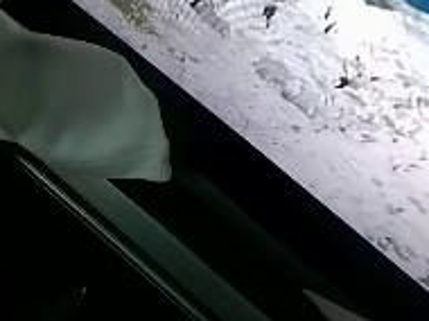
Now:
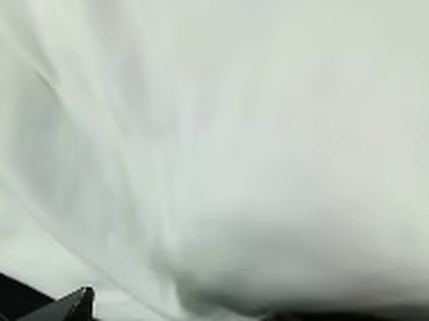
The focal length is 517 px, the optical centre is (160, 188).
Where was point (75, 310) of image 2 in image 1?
on the gripper
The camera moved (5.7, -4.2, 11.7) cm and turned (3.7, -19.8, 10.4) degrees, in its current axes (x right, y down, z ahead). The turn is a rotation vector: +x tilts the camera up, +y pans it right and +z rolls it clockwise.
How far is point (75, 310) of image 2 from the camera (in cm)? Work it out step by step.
In image 1: it moves with the camera, so can't triangulate
Depth ≈ 17.9 cm
